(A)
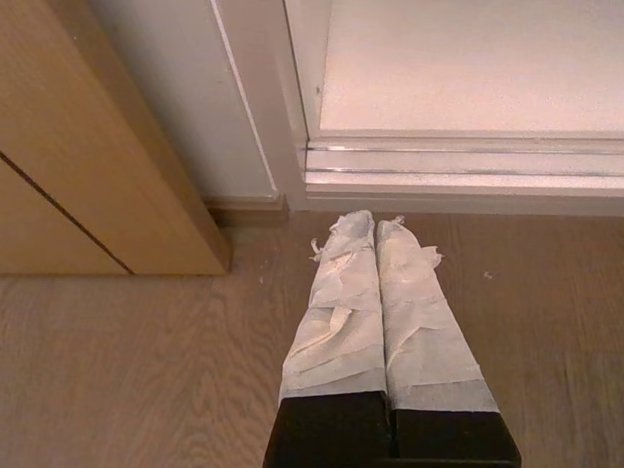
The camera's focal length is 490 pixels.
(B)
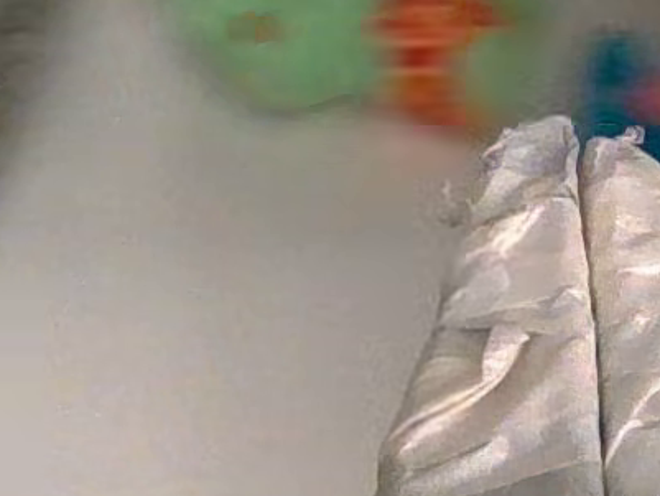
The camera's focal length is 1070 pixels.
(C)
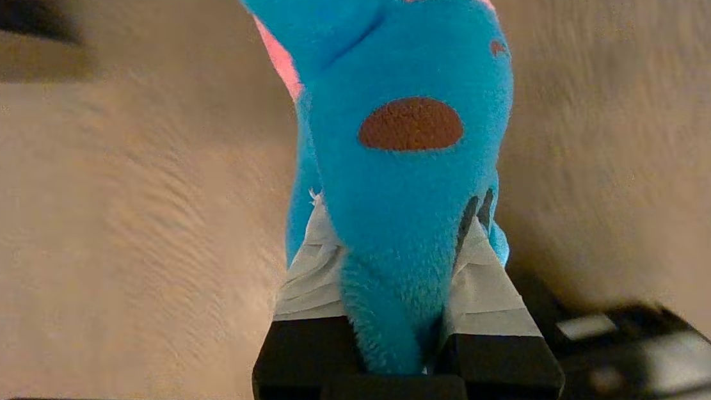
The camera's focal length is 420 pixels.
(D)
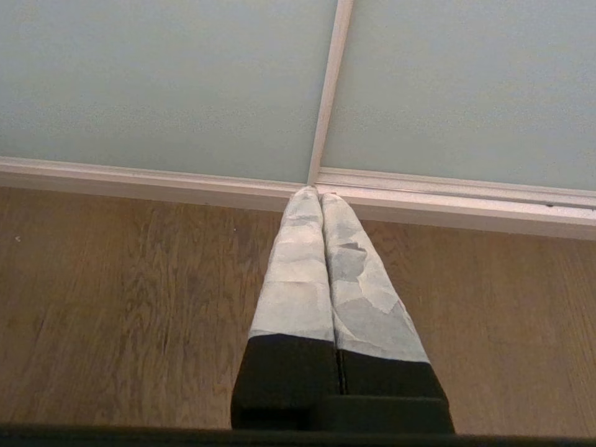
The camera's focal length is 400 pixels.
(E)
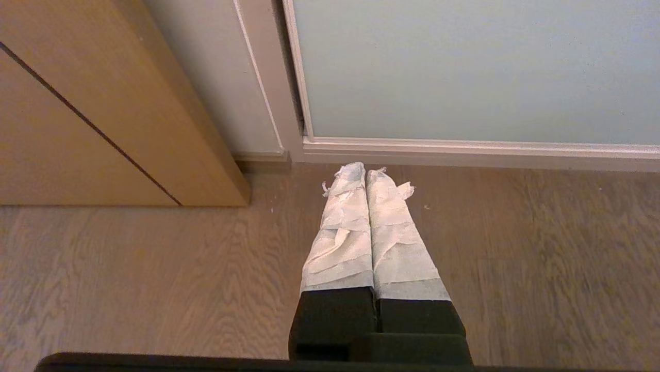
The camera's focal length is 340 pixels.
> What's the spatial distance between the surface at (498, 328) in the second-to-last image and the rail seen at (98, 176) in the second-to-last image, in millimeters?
772 mm
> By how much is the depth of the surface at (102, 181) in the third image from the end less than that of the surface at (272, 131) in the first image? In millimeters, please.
99 mm
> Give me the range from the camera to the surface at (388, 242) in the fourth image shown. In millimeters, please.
768 mm
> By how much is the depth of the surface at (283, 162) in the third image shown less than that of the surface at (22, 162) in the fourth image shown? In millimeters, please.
142 mm
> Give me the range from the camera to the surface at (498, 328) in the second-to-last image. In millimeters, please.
717 mm
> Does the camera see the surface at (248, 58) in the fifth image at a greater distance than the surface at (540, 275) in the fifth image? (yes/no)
no
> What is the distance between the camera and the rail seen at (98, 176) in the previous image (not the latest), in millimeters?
720 mm
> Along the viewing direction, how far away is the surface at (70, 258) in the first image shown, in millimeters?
715 mm
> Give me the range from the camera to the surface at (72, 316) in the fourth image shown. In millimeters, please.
648 mm
